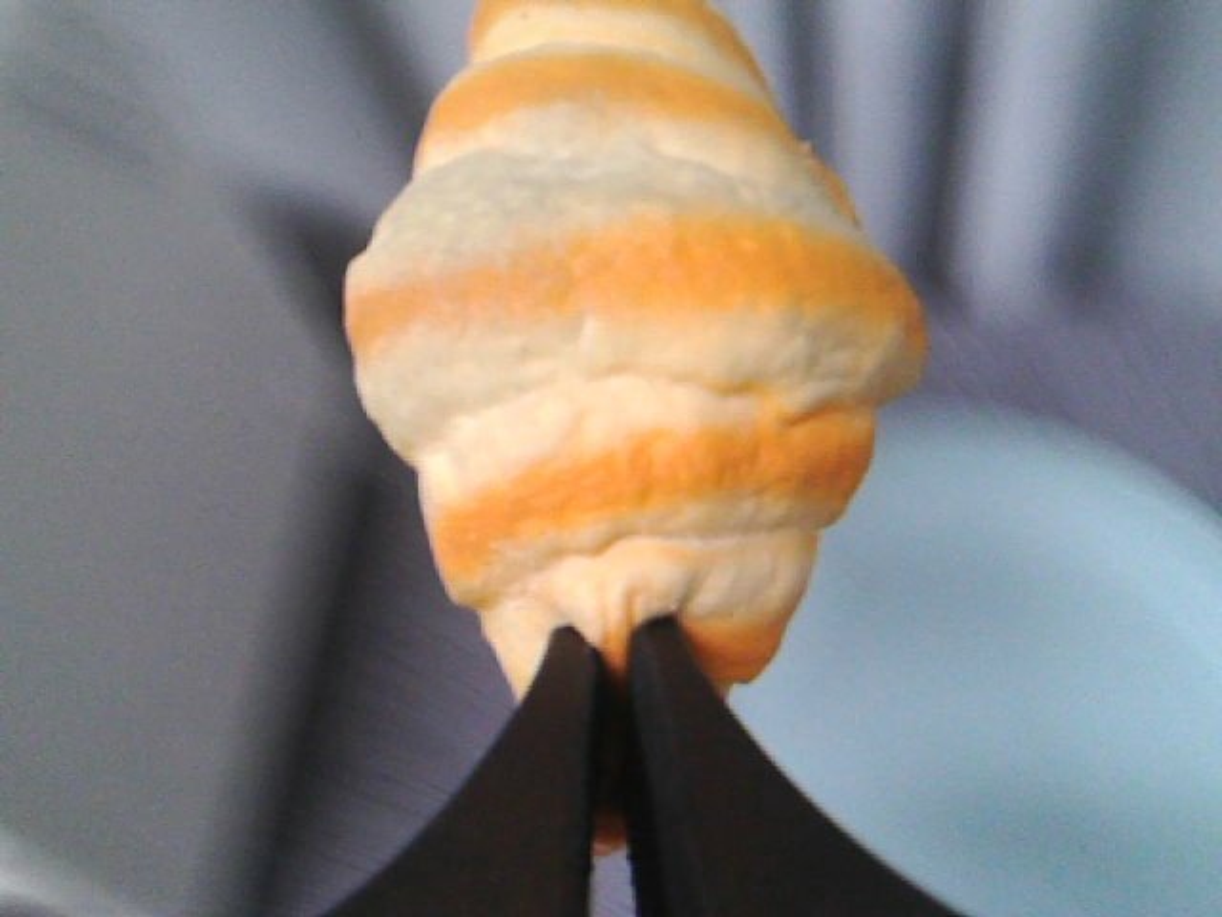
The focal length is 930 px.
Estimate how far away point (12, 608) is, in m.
0.195
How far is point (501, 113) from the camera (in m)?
0.112
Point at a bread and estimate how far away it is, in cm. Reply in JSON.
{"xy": [631, 323], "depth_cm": 10.0}
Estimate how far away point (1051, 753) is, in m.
0.287
